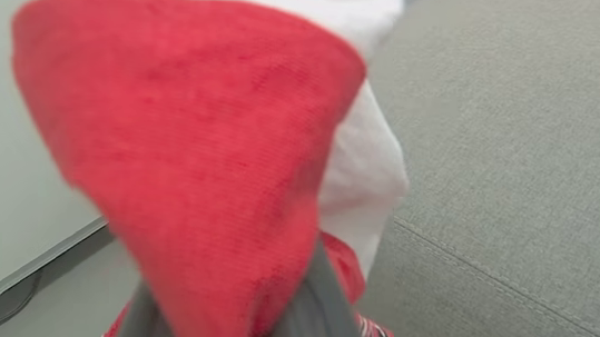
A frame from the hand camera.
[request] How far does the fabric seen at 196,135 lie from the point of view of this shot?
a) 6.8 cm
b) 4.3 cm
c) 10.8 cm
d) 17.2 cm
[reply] a
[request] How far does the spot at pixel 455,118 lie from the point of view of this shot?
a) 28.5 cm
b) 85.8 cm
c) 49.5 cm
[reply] c
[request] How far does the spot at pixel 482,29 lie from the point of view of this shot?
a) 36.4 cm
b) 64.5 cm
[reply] b
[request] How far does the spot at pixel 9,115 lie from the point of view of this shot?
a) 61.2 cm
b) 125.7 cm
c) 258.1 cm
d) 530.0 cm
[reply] a
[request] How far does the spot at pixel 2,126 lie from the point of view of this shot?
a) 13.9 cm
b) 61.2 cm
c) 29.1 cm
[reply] b
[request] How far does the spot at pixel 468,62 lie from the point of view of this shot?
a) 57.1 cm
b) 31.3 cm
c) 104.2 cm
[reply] a
